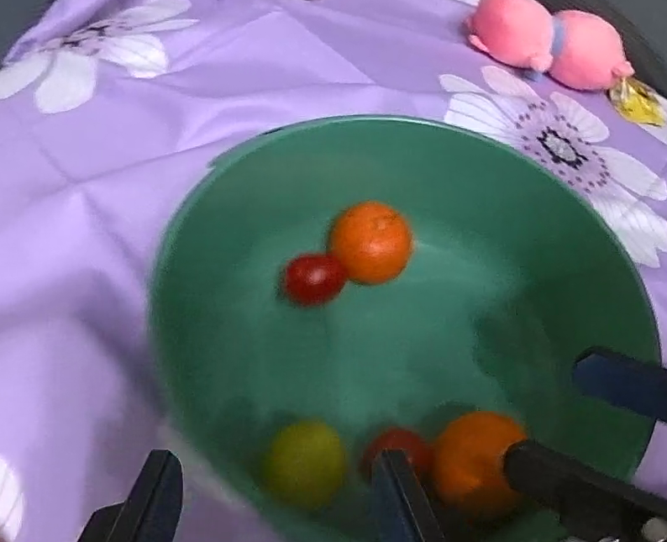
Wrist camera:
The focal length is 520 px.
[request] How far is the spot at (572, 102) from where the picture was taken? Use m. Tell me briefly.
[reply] Around 0.479 meters.
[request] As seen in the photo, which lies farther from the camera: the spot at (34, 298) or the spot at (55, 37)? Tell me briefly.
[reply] the spot at (55, 37)
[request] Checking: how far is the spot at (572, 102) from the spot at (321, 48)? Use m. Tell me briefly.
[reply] That's roughly 0.266 meters.
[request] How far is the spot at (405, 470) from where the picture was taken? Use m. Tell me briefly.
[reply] The depth is 0.104 meters.
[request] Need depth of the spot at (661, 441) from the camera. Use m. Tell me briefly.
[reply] The depth is 0.243 meters.
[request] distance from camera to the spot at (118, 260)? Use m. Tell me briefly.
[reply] About 0.266 meters from the camera.
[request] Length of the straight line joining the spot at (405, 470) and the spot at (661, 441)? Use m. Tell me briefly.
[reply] roughly 0.229 meters
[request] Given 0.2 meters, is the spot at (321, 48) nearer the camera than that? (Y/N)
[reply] N
